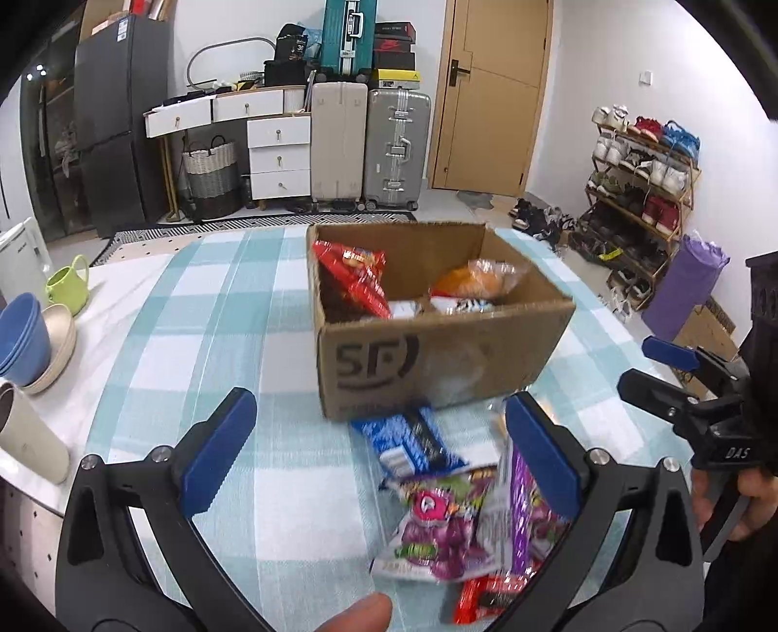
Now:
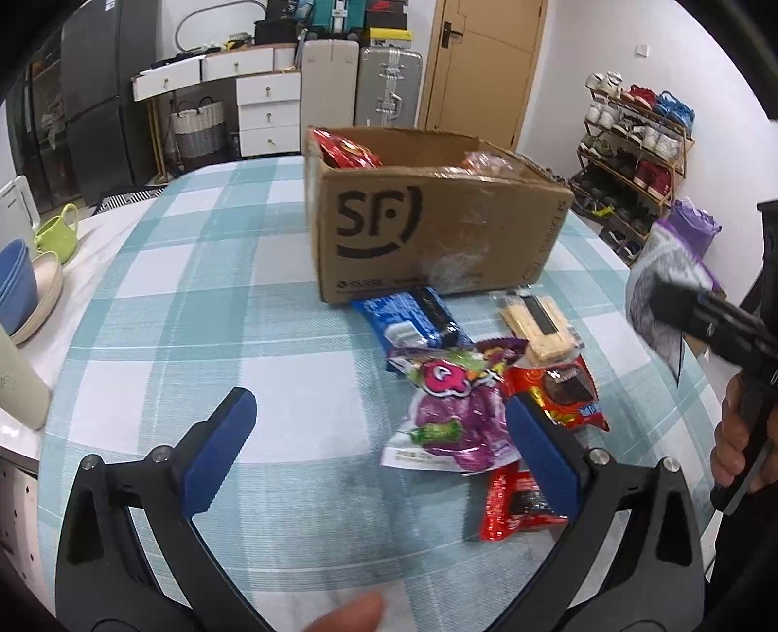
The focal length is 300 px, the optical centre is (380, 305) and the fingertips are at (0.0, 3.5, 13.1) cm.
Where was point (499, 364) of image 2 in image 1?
[479, 497]
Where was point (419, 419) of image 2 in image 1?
[405, 539]
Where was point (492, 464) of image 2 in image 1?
[462, 575]
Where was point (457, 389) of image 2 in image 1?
[438, 519]
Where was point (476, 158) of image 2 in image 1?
[479, 268]
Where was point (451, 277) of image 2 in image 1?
[448, 394]
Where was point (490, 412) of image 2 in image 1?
[464, 538]
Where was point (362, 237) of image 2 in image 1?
[360, 376]
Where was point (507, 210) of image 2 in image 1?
[505, 336]
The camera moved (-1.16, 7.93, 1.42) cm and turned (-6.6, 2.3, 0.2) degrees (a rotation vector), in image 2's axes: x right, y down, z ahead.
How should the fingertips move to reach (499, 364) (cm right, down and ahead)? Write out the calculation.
Same point in image 1: (479, 497)
Lens distortion: too large to triangulate
Depth ≈ 18.2 cm
Right of the camera ≈ 7.8 cm
Down from the camera ≈ 3.9 cm
Offset = (right, down, depth) − fingertips = (7.8, 3.9, 18.2) − (0.0, 3.5, 13.1) = (7.8, 0.4, 5.1) cm
Between the fingers? no
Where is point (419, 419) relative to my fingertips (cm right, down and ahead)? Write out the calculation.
Same point in image 1: (405, 539)
Lens distortion: too large to triangulate
Depth ≈ 16.7 cm
Right of the camera ≈ 2.3 cm
Down from the camera ≈ 6.8 cm
Offset = (right, down, depth) − fingertips = (2.3, 6.8, 16.7) − (0.0, 3.5, 13.1) = (2.3, 3.3, 3.6) cm
Between the fingers? no
